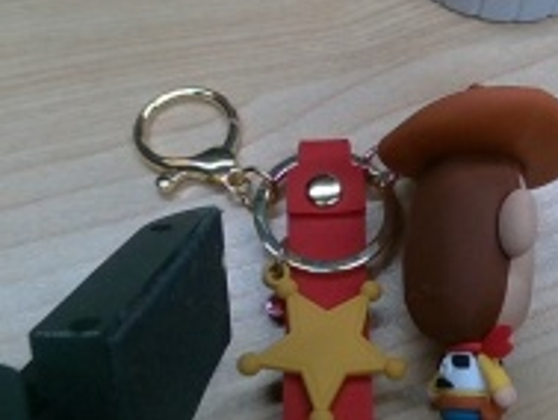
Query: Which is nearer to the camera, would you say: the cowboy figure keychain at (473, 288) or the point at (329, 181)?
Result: That's the cowboy figure keychain at (473, 288).
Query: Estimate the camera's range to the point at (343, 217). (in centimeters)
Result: Roughly 19.6 centimeters from the viewpoint.
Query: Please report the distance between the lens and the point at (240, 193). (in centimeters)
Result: Somewhere near 21.2 centimeters.
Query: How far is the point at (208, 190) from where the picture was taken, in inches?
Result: Its depth is about 8.5 inches.
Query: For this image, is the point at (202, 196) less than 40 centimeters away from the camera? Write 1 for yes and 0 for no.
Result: 1
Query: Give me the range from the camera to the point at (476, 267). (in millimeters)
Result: Estimated at 157 millimeters.
